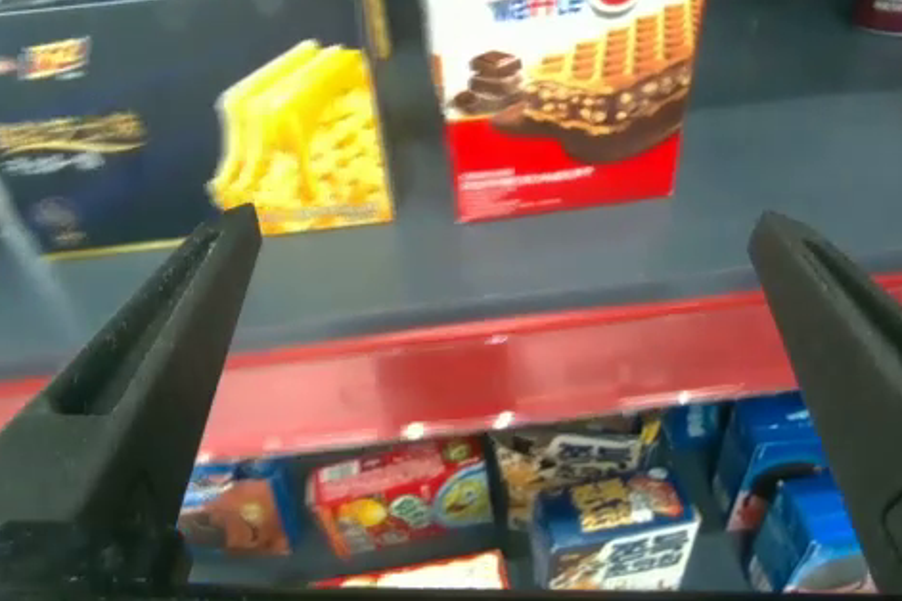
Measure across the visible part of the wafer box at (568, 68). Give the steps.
True size ≈ 10.2 cm
Endpoints: (433, 68), (694, 68)
Apparent size = 694 - 433 = 261 px
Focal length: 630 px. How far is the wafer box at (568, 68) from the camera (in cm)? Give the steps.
Depth = focal length · true size / apparent size = 630 · 10.2 / 261 = 24.6 cm
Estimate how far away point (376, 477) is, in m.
0.552
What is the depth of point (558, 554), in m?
0.437
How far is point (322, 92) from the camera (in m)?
0.241
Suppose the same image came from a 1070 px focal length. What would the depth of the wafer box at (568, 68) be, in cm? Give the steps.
Depth = focal length · true size / apparent size = 1070 · 10.2 / 261 = 41.8 cm
